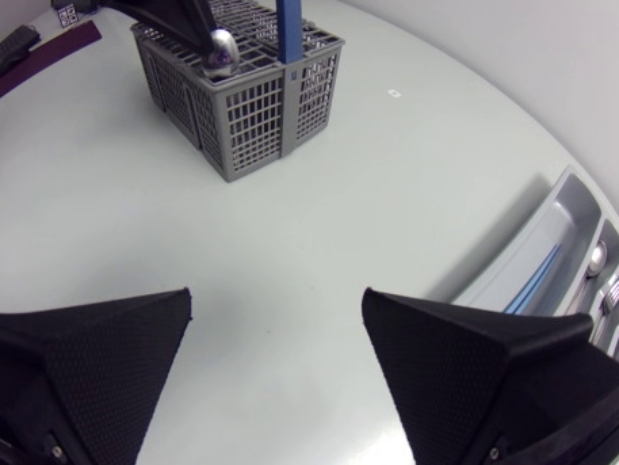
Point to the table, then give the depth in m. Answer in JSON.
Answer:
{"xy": [401, 151], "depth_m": 0.353}

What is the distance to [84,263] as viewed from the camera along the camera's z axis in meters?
0.240

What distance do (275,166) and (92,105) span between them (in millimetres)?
323

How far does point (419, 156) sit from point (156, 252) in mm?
310

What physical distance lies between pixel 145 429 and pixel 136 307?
4.0cm

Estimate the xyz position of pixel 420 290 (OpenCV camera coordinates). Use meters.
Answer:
(0.102, 0.053, 0.265)

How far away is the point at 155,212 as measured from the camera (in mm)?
278

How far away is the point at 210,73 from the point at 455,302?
25.8 cm

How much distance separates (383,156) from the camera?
13.55 inches

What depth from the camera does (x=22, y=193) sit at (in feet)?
0.882

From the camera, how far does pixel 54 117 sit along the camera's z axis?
0.343 metres

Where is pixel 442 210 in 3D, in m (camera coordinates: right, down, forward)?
(0.145, -0.022, 0.313)

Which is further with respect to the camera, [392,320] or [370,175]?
[370,175]

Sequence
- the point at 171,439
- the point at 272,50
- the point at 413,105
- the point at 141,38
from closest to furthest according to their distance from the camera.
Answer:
the point at 171,439 → the point at 272,50 → the point at 141,38 → the point at 413,105

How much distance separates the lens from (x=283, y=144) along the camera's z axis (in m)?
0.302

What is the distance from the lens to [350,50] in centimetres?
47.8

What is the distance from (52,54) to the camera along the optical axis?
46.1 centimetres

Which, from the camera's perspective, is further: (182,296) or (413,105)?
(413,105)
